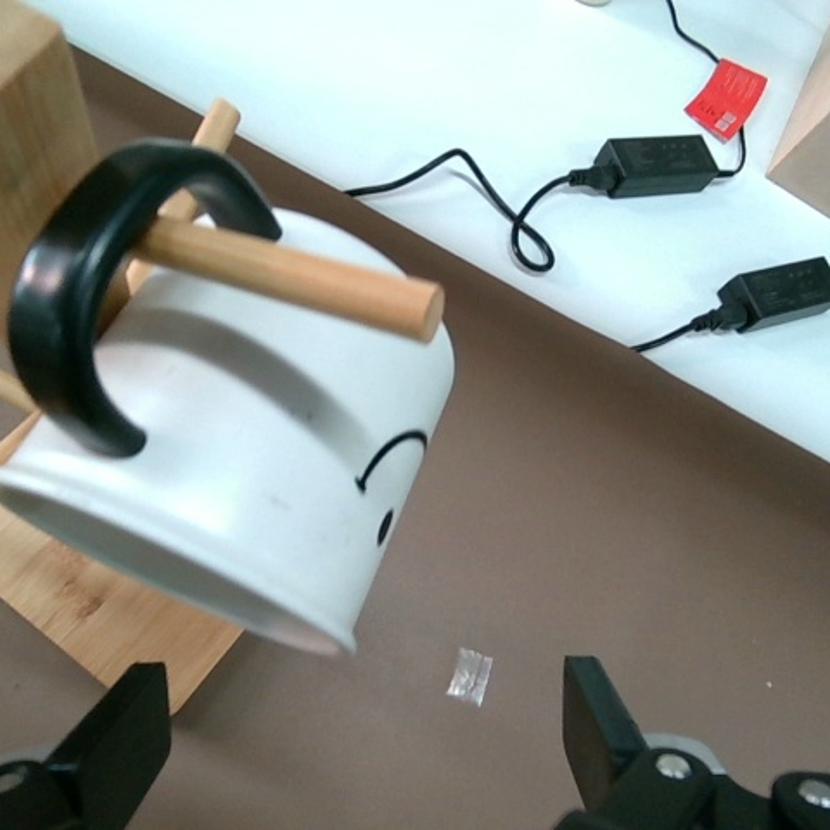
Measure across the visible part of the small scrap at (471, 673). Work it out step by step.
Physical span ≈ 3.0 cm
Endpoints: (463, 700), (478, 652)
Span in pixels = sqrt((478 - 463)^2 + (700 - 652)^2) = 50 px
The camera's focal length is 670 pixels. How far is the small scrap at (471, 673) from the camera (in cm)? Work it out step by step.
Depth = focal length * physical span / span in pixels = 670 * 3.0 / 50 = 40.2 cm
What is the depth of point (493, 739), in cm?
40.3
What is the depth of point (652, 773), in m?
0.103
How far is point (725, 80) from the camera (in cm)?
70.9
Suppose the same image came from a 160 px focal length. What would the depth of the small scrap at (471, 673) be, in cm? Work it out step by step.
Depth = focal length * physical span / span in pixels = 160 * 3.0 / 50 = 9.6 cm
